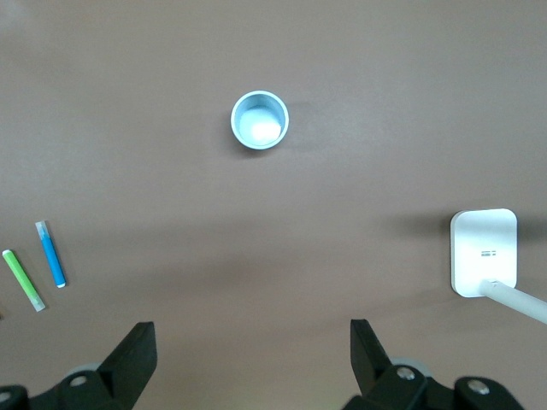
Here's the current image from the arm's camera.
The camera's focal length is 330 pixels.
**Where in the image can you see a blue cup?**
261,119

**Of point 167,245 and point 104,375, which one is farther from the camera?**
point 167,245

